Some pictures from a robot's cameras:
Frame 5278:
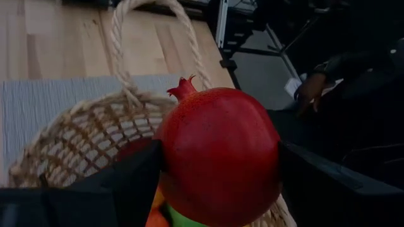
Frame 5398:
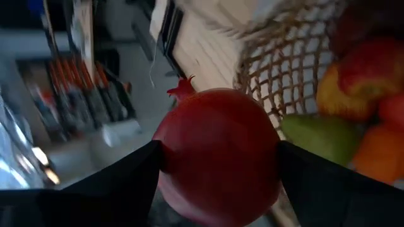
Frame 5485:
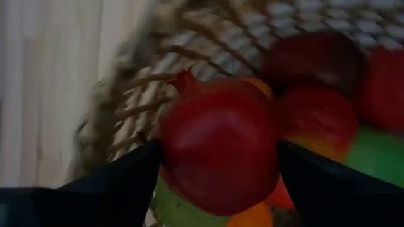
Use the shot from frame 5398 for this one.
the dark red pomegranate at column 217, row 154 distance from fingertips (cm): 1.7
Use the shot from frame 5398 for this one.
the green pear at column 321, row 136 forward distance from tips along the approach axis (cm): 12.7
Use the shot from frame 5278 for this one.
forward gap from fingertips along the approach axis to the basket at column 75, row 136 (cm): 14.0
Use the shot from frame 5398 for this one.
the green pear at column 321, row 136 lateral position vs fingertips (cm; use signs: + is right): +13.4
